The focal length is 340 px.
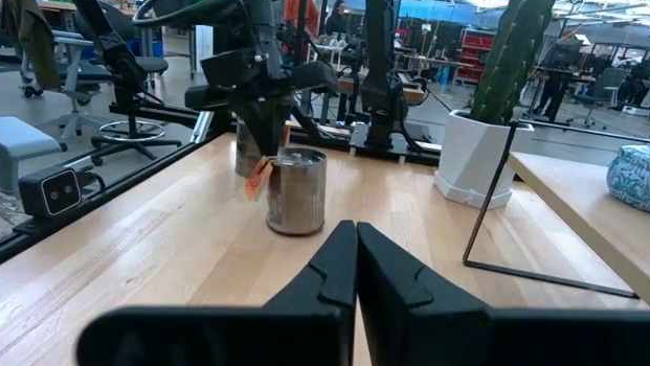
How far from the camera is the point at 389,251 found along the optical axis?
0.08 metres

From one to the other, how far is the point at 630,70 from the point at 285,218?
185.86 inches

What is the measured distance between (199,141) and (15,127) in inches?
12.51

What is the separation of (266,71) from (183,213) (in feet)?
0.69

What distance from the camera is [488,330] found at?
0.117 ft

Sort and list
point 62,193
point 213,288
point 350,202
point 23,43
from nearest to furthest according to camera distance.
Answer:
point 213,288
point 62,193
point 350,202
point 23,43

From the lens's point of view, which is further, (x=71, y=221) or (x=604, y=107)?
(x=604, y=107)

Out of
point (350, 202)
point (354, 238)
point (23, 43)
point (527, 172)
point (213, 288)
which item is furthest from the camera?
point (23, 43)

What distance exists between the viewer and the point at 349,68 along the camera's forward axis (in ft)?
7.29

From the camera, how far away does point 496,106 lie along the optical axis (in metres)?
0.53

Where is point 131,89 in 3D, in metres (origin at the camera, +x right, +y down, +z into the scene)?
(-0.468, -0.226, 0.812)

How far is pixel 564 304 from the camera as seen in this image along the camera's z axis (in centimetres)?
36.6

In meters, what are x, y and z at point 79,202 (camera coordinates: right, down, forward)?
(-0.296, 0.023, 0.406)

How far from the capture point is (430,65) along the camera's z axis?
3.54 m

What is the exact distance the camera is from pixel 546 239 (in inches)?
19.45

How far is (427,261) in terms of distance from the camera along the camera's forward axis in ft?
1.34

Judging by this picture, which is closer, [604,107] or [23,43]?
[23,43]

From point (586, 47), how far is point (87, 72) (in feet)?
15.85

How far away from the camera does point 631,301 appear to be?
0.39 metres

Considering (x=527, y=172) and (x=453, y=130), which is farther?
(x=453, y=130)

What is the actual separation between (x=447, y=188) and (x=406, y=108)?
21.7 cm

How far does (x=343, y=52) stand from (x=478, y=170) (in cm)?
190.9

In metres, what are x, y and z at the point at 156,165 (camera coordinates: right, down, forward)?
(-0.280, -0.029, 0.562)
